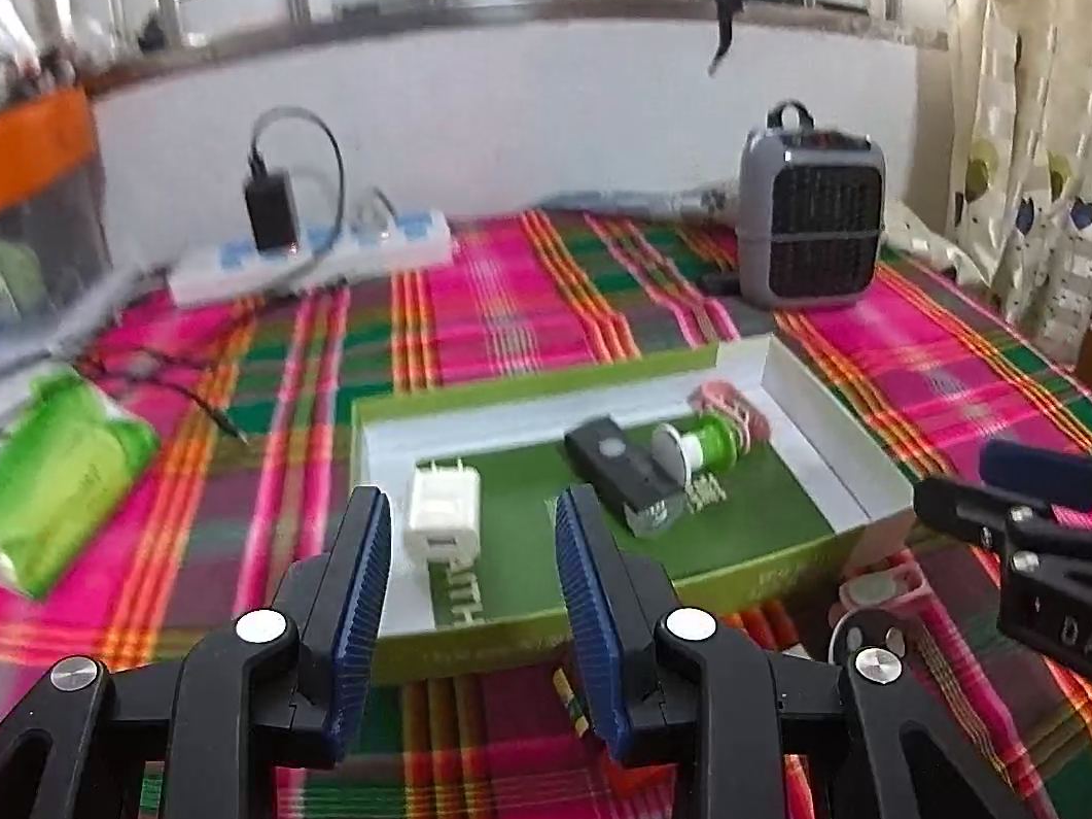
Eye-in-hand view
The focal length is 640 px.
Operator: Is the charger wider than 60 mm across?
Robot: No.
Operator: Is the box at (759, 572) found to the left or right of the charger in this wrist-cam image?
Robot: Right.
